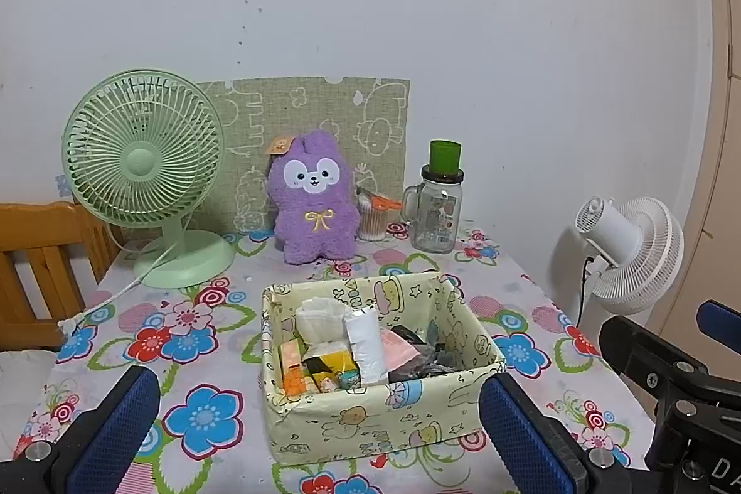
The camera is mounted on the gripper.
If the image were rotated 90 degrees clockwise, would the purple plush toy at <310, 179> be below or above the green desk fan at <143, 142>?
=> below
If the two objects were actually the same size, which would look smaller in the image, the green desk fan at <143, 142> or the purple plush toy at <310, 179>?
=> the purple plush toy
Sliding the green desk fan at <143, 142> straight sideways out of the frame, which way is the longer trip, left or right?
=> right
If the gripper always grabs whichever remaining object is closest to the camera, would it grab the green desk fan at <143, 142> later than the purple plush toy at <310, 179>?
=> no
